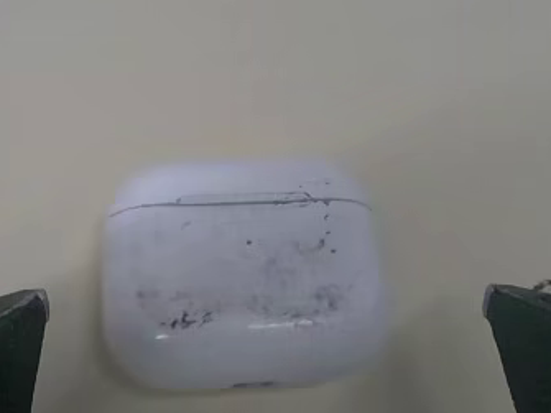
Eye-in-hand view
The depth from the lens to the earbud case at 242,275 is 4.1 in.
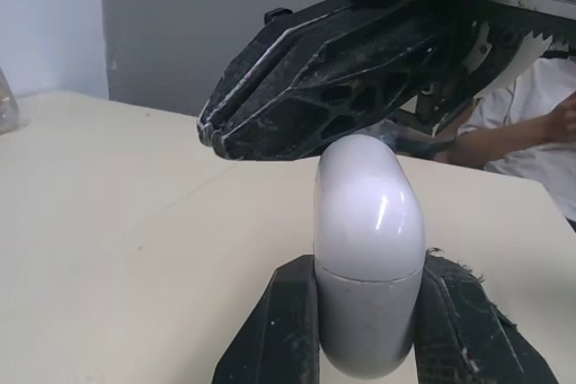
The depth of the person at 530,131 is 36.9 in.
